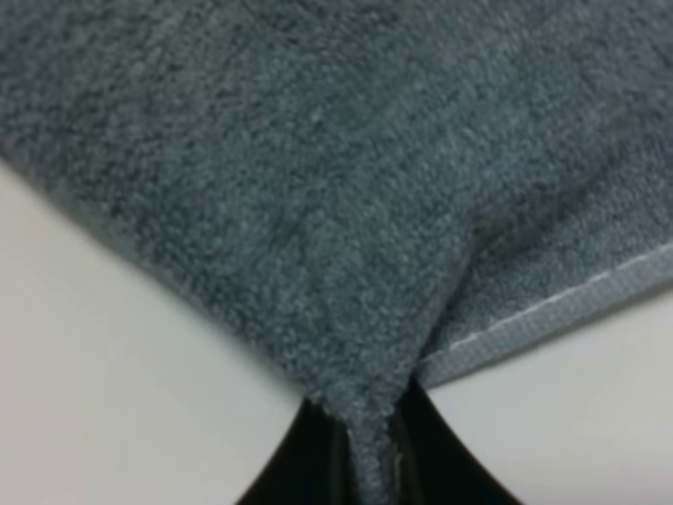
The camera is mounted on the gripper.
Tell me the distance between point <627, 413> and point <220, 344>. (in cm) 7.9 centimeters
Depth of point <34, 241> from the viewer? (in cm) 11.6 centimeters
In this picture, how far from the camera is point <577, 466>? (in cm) 12.5 centimeters
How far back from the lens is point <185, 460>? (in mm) 121 millimeters
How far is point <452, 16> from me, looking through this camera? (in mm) 116 millimeters
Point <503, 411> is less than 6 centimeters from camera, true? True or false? false
